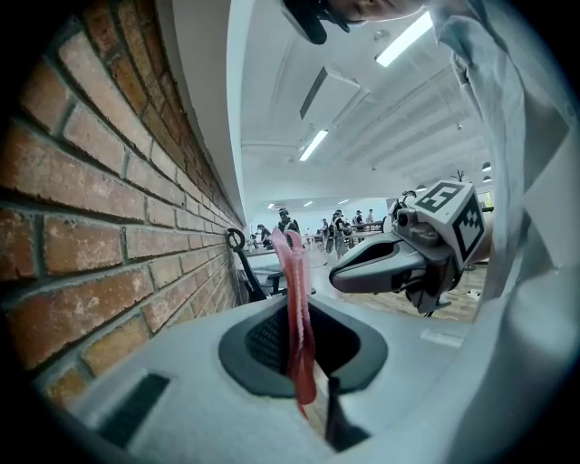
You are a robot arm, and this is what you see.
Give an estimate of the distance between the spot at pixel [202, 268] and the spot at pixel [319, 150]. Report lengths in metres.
4.09
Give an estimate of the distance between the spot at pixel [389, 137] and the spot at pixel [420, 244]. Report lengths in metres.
4.42
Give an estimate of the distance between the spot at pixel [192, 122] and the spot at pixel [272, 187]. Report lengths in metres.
3.78
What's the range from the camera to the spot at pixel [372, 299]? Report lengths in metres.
1.67
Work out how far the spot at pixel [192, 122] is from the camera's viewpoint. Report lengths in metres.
0.32
